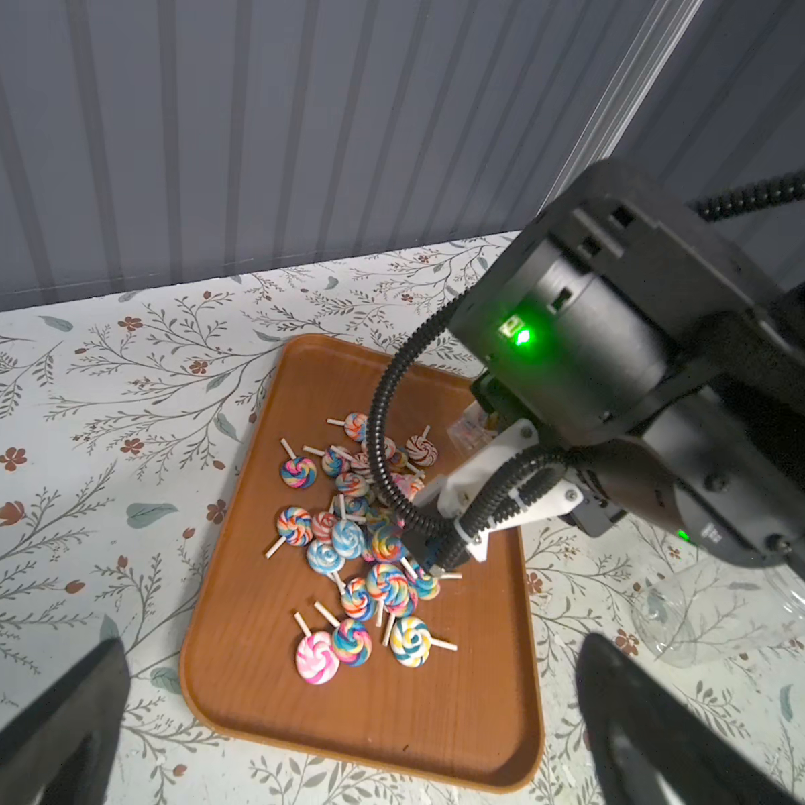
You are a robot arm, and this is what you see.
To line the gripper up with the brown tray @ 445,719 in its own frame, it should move 5.8 cm to the right and 19.7 cm down.
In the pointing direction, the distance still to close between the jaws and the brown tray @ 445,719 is 10.1 cm.
